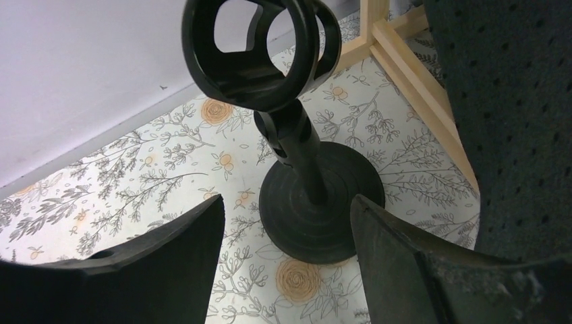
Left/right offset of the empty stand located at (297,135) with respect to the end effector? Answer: Maybe 0.004 metres to the right.
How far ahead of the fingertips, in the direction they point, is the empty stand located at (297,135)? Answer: Estimated 0.006 metres.
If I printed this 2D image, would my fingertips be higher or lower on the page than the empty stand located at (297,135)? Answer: In the 2D image, the fingertips appear lower than the empty stand located at (297,135).
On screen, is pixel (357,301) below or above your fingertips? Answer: In the camera image, pixel (357,301) is below the fingertips.
